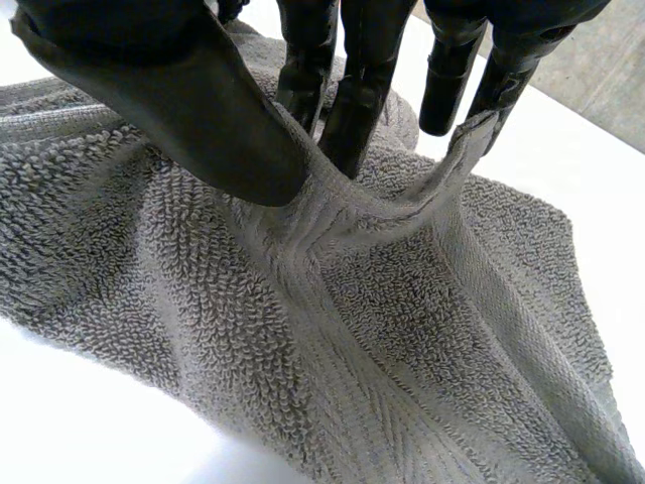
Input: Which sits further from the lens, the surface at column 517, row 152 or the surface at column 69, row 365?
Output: The surface at column 517, row 152
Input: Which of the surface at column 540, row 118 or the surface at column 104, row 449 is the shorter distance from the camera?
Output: The surface at column 104, row 449
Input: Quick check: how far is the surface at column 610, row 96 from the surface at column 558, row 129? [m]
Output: 0.119 m
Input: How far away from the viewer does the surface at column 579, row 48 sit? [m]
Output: 0.620 m
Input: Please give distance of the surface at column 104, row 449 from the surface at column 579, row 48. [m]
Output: 0.793 m
